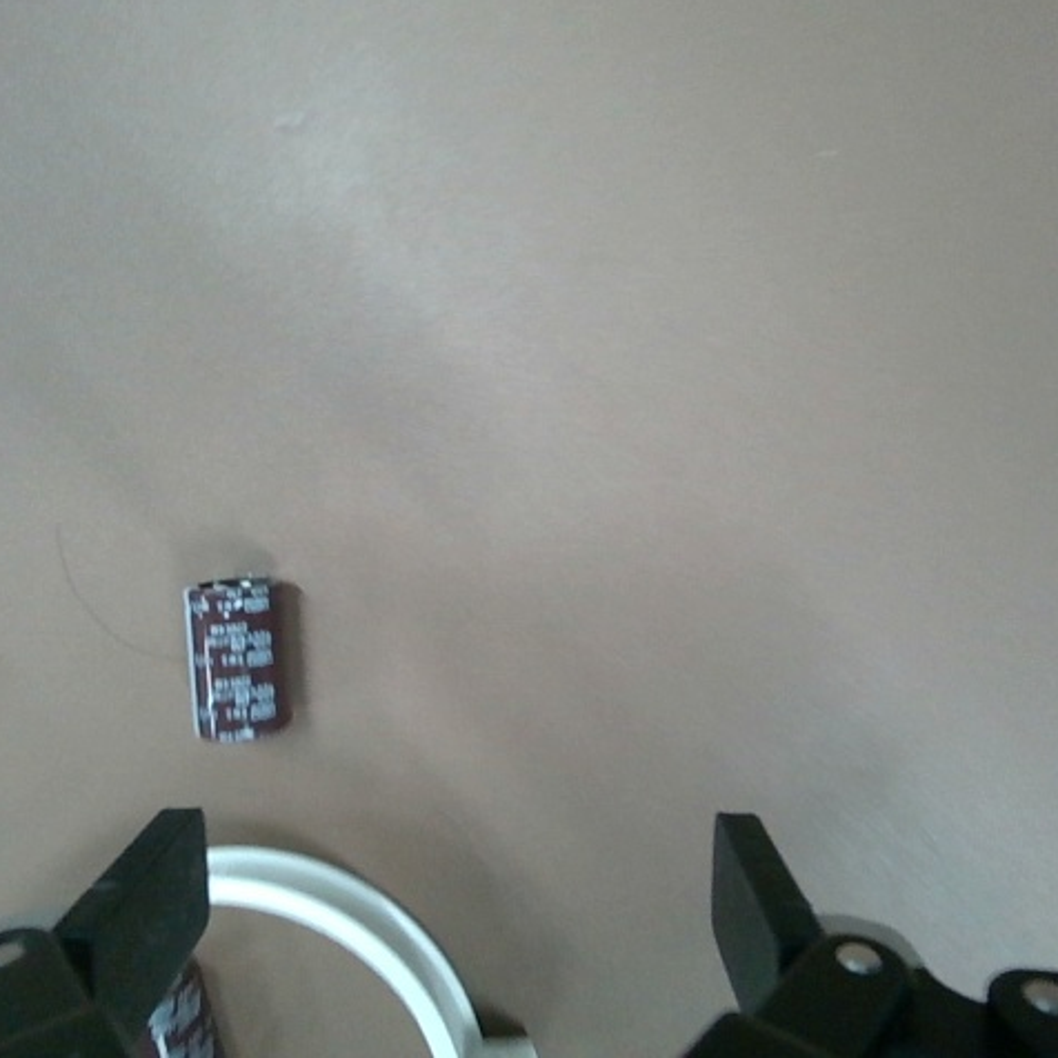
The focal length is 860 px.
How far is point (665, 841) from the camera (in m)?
0.28
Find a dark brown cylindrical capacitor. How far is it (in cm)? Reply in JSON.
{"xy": [232, 614], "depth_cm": 25.5}
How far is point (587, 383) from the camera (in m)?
0.27
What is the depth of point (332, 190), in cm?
26.8
